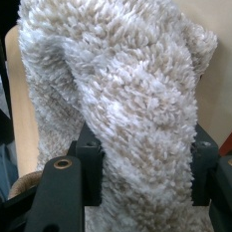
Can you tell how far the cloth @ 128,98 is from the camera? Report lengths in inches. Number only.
3
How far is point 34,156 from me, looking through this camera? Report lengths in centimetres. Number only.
26
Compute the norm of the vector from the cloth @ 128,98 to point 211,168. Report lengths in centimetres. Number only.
4
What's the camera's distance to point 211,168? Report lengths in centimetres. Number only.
8
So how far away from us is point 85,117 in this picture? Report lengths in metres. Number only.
0.08
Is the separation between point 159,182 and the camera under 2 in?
no
